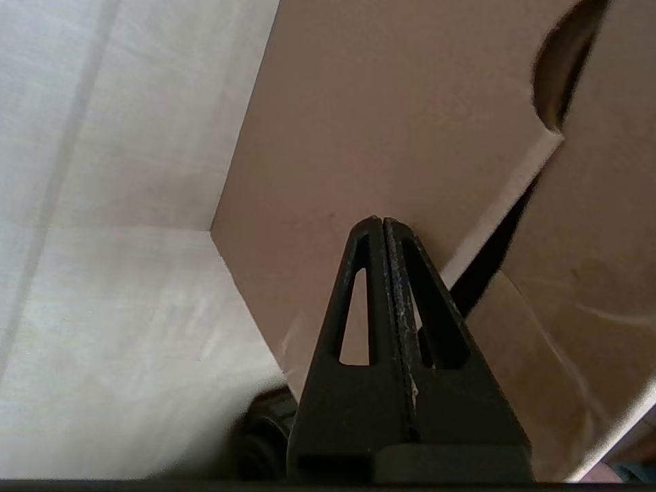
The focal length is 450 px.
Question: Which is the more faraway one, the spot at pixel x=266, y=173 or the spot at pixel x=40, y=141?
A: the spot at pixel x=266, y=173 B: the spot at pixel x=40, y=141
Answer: A

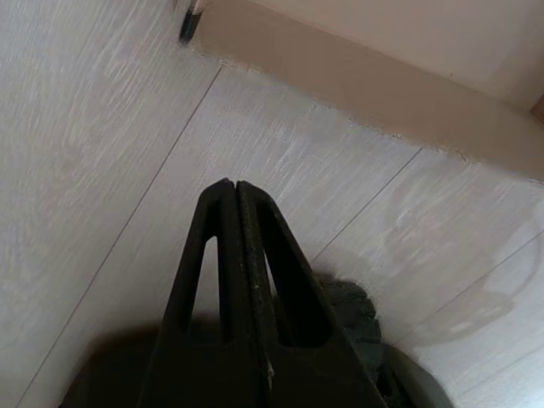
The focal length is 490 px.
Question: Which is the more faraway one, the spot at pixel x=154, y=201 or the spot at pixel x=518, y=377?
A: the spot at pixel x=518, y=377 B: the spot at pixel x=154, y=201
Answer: A

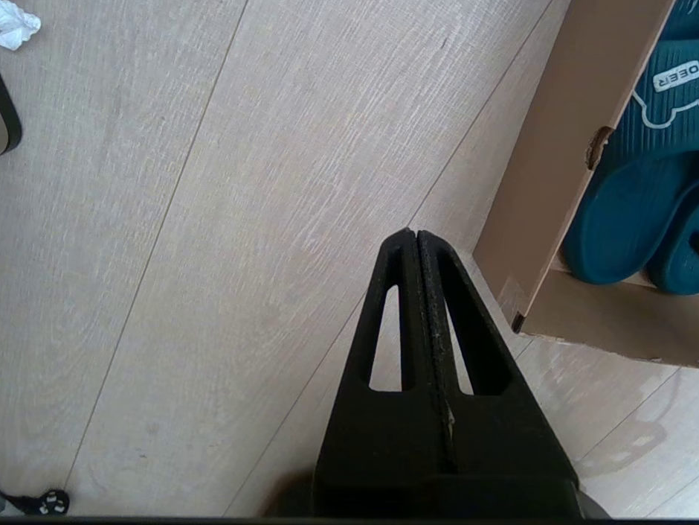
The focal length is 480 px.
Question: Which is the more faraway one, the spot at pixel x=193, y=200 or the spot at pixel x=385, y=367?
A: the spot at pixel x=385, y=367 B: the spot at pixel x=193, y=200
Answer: A

